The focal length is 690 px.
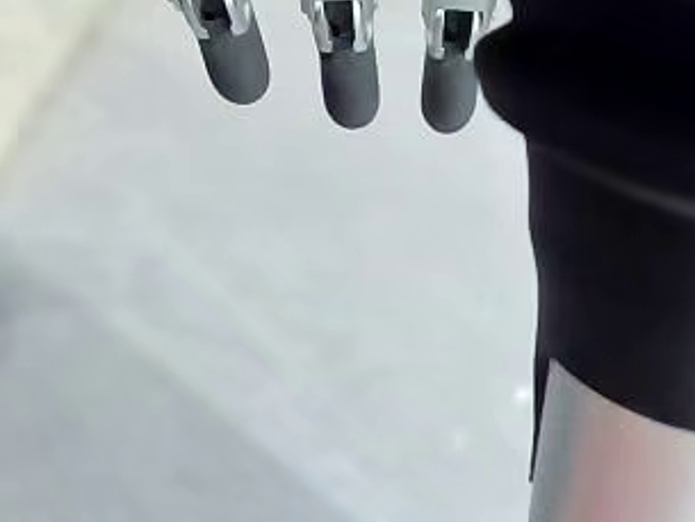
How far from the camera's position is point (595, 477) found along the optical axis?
0.074m

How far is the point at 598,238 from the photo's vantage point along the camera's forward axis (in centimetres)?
5.9

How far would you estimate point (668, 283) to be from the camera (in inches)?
2.19

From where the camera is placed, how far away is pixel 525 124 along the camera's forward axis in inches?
2.30

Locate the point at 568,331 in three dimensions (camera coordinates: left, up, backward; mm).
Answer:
(-22, -7, -68)

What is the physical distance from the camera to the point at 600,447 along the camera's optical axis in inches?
2.81

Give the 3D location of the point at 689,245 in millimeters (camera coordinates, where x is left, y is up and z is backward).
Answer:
(-28, 1, -52)

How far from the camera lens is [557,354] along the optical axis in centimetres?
7.2

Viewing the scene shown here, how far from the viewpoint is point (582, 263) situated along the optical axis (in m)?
0.062

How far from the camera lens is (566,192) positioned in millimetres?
60

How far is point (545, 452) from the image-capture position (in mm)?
83
